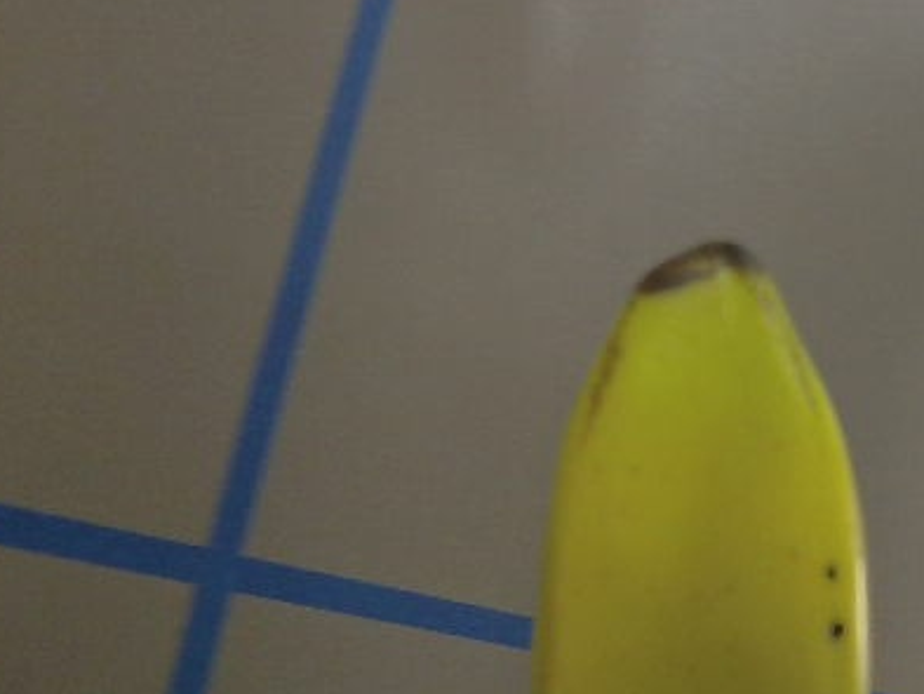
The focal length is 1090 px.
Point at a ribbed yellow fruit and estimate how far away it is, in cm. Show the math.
Pixel: (704, 612)
Edge pixels: (548, 545), (861, 545)
Span in pixels = 861 − 548 = 313 px
Physical span ≈ 3.2 cm
Distance from the camera = focal length × physical span ÷ span in pixels = 1090 × 3.2 ÷ 313 = 11.1 cm
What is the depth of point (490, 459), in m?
0.331
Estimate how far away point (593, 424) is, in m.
0.117
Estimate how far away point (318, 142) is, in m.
0.320
